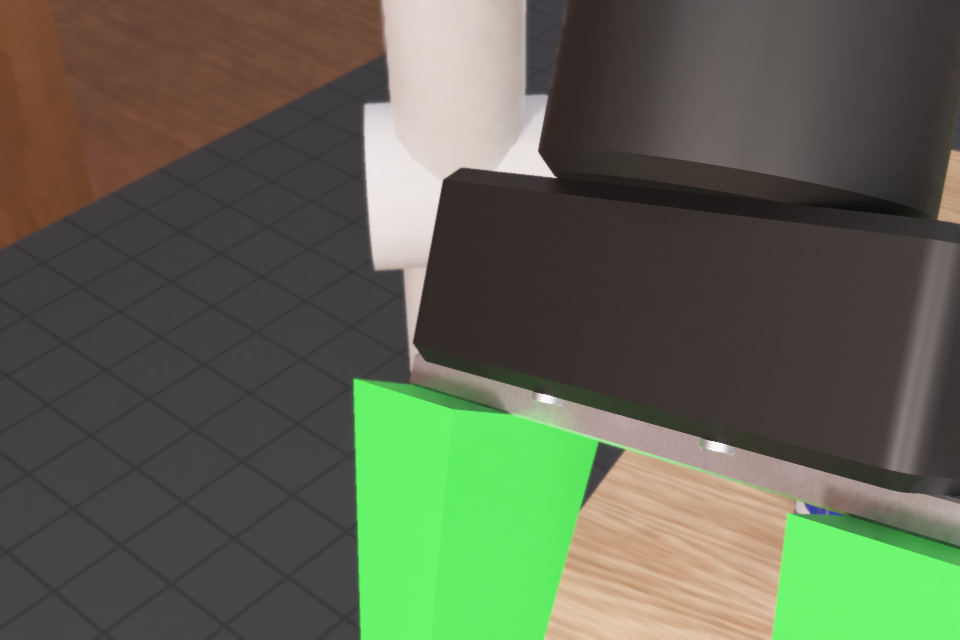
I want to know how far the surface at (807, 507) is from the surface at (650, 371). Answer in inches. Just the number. 14.1
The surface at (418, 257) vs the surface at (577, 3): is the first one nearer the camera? No.
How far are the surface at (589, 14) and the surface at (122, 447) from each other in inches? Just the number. 17.7
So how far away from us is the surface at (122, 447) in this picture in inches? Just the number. 24.0
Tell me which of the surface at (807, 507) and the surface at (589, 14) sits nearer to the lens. surface at (589, 14)
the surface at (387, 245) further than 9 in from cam Yes.
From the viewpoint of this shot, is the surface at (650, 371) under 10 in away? Yes.
